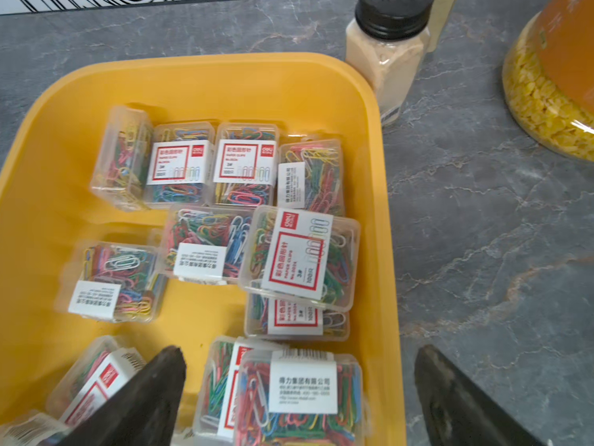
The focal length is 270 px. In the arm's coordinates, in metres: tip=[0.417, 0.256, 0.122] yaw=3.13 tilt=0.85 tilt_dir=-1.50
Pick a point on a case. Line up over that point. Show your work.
Case: pixel (297, 394)
Where the gripper would land: (311, 343)
Offset right in the picture: about -0.006 m
Offset up in the picture: about -0.021 m
Picture right, in the arm's axes = (cos(yaw), sin(yaw)) = (cos(3.13), sin(3.13)) = (-1.000, 0.012)
Picture up, in the arm's axes = (-sin(yaw), cos(yaw)) = (-0.012, -1.000)
Move = offset right * picture right + offset up * picture up = -0.006 * (-1.000, 0.012) + (-0.021) * (-0.012, -1.000) = (0.006, 0.021) m
New position = tip + move = (0.417, 0.256) + (0.006, 0.021) = (0.423, 0.277) m
Length of the move = sqrt(0.006^2 + 0.021^2) = 0.022 m
Lined up to begin with (within 0.02 m)? 0.022 >= 0.02, so no
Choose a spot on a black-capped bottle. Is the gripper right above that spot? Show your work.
Black-capped bottle: pixel (388, 44)
Where the gripper would land: (311, 343)
Offset right in the picture: about 0.049 m
Offset up in the picture: about 0.154 m
Picture right, in the arm's axes = (cos(yaw), sin(yaw)) = (cos(3.13), sin(3.13)) = (-1.000, 0.012)
Picture up, in the arm's axes = (-sin(yaw), cos(yaw)) = (-0.012, -1.000)
Move = offset right * picture right + offset up * picture up = 0.049 * (-1.000, 0.012) + 0.154 * (-0.012, -1.000) = (-0.051, -0.153) m
New position = tip + move = (0.417, 0.256) + (-0.051, -0.153) = (0.366, 0.103) m
Length of the move = sqrt((-0.051)^2 + (-0.153)^2) = 0.161 m
Lined up (within 0.02 m)? 0.161 >= 0.02, so no
